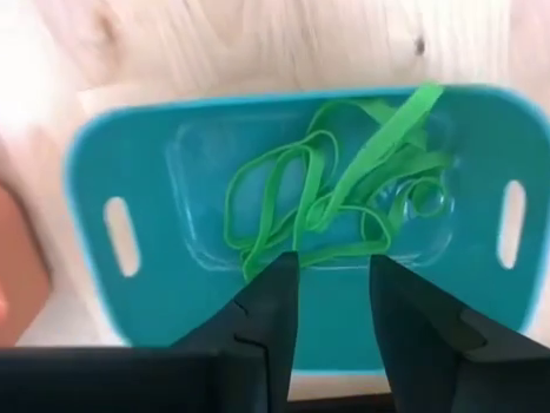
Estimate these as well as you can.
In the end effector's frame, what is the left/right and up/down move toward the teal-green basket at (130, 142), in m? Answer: left 0.073 meters; up 0.028 meters
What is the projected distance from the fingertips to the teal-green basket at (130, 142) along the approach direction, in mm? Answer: about 42 millimeters
